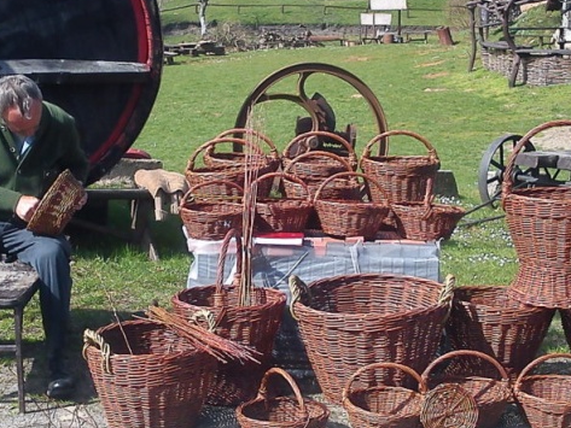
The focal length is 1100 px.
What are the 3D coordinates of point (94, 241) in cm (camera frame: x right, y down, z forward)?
(-144, 21, 833)

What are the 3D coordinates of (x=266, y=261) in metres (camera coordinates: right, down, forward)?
(-0.10, 0.25, 5.92)

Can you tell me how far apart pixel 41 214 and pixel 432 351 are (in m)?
2.00

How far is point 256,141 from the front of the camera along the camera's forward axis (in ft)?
25.5

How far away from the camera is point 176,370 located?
471 cm

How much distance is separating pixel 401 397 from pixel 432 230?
1.64 m

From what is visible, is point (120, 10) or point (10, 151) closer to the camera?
point (10, 151)

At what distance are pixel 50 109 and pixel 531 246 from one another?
2.55 m

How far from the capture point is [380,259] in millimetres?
6011

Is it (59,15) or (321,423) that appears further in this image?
(59,15)

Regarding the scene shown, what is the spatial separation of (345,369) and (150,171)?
17.8ft

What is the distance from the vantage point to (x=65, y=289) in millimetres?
5395

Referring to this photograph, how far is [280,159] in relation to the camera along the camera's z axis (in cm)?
796

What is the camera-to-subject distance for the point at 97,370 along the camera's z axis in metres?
4.76

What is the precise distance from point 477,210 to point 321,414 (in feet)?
20.5

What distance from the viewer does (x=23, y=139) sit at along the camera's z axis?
5.62m

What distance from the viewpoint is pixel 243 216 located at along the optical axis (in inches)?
233

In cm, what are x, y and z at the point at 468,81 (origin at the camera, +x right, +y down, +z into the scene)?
(462, -335, 2781)

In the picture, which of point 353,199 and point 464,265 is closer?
point 353,199

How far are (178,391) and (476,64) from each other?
90.2ft

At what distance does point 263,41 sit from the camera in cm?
4594

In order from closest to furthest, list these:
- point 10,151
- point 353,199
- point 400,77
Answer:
point 10,151 → point 353,199 → point 400,77

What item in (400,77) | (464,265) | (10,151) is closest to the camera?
(10,151)
